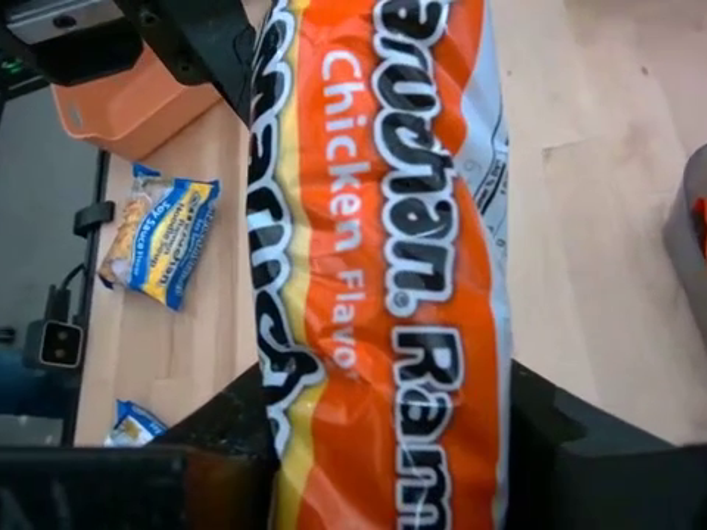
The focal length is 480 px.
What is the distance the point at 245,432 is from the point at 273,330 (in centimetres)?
1.4

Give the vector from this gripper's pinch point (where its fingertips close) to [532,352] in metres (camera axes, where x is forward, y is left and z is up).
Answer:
(0.245, -0.127, -0.044)

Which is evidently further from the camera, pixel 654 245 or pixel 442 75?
pixel 654 245

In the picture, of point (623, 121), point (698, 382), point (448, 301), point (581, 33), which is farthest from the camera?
point (581, 33)

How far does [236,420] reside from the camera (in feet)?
0.21

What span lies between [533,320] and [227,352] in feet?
0.85

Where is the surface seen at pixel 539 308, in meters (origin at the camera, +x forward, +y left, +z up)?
(0.362, -0.137, -0.032)

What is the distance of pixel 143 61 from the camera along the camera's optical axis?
1.851 feet

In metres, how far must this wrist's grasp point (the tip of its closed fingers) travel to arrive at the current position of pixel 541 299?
0.29

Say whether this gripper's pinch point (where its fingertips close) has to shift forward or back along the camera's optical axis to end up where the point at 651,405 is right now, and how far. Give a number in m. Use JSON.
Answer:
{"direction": "forward", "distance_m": 0.213}

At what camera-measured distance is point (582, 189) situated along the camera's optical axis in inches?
14.96

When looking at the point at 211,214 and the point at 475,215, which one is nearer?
the point at 475,215

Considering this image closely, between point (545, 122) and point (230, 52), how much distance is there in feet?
1.15

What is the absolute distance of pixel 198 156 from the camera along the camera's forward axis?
0.52 metres

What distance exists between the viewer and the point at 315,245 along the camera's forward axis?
0.198ft

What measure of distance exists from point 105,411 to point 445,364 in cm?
48.6

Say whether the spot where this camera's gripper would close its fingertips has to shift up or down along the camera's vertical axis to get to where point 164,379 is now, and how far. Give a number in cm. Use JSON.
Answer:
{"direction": "down", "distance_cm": 9.0}

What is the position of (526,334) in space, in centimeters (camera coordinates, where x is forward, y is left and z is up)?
(35.9, -12.6, -5.2)

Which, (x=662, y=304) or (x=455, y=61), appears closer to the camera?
(x=455, y=61)

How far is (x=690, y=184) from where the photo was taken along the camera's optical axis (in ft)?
1.00

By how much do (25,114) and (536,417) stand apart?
8.825ft

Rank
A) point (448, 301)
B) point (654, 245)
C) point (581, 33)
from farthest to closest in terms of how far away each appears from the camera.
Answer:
point (581, 33) → point (654, 245) → point (448, 301)

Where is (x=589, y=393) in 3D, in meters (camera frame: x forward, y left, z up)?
(0.335, -0.161, -0.088)

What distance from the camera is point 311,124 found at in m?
0.06

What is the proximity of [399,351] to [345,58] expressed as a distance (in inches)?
1.52

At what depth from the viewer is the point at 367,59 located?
6.2cm

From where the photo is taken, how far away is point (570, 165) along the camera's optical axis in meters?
0.39
